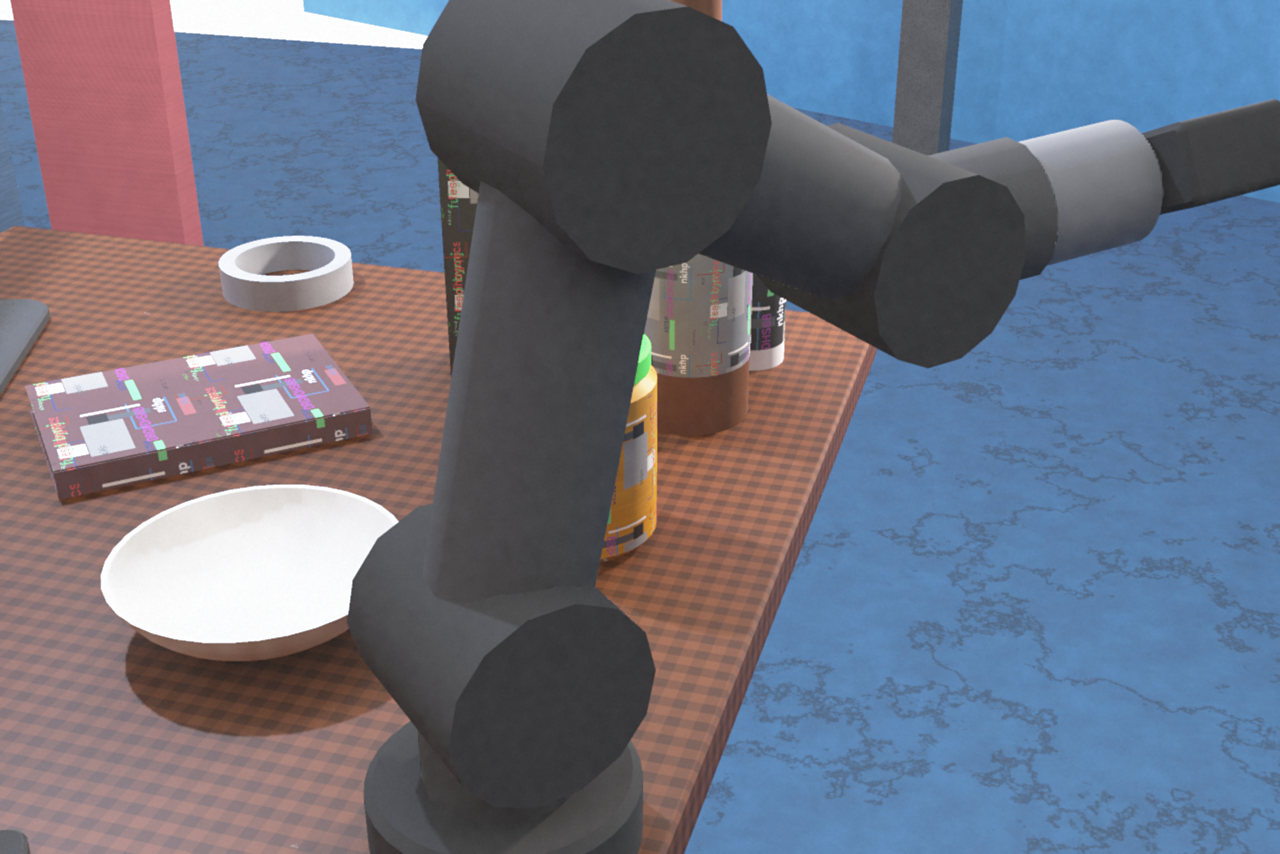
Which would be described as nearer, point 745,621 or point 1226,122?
point 1226,122

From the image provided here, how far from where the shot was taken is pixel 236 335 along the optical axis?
1.102m

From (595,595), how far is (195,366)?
0.538 meters

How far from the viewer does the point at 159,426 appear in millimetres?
932

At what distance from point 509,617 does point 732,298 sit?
1.405 feet

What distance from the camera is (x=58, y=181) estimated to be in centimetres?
223.8

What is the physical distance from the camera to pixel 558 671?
55.1 cm

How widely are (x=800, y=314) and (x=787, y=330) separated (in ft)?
0.106

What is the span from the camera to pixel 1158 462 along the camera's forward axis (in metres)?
2.833

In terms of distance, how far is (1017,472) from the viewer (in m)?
2.799

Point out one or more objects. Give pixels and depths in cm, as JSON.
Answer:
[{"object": "book", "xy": [193, 414], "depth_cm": 94.6}]

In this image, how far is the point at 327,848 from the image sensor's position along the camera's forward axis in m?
0.629

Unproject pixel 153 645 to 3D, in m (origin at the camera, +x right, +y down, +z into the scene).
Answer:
(-0.240, 0.108, 0.758)

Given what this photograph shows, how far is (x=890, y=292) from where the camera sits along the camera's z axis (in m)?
0.638

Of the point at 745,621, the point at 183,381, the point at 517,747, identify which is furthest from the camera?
the point at 183,381

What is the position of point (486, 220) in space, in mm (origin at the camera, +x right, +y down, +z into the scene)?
(-52, -70, 518)

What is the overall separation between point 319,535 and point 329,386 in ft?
0.598

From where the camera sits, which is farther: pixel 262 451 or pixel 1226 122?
pixel 262 451
